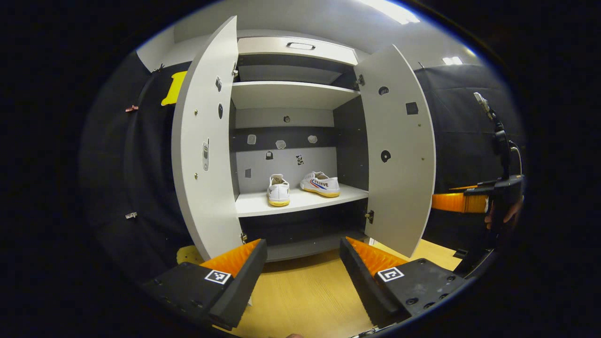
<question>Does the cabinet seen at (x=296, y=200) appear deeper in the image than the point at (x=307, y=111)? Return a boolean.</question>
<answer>false</answer>
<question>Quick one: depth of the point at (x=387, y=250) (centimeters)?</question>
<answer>The point at (x=387, y=250) sits about 47.5 centimeters away.</answer>
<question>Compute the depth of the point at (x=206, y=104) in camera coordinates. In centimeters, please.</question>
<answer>I'd estimate 18.9 centimeters.</answer>
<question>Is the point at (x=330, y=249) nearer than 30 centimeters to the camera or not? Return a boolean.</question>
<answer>false</answer>
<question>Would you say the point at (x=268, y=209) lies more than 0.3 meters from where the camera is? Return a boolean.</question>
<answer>true</answer>
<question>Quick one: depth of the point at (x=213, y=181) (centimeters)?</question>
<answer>Depth: 23.4 centimeters.</answer>
